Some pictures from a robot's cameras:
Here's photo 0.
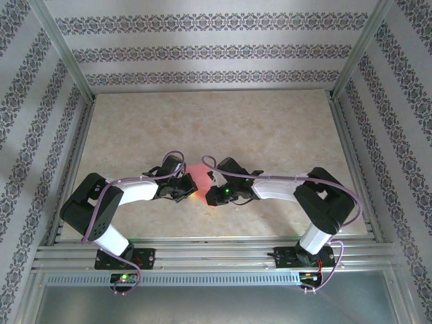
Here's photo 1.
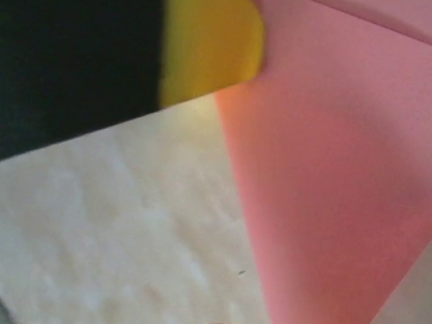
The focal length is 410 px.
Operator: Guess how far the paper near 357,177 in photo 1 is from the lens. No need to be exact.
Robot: Around 0.10 meters.
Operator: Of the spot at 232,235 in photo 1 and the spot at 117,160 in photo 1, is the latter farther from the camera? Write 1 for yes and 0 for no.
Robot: 1
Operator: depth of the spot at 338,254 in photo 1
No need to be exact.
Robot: It's 0.10 meters away.
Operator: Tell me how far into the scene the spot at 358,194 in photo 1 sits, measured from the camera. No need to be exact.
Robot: About 0.10 meters.
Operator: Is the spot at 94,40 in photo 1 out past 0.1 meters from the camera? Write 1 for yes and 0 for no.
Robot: 0
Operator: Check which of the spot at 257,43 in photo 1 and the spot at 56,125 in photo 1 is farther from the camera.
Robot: The spot at 257,43 in photo 1, it's more distant.
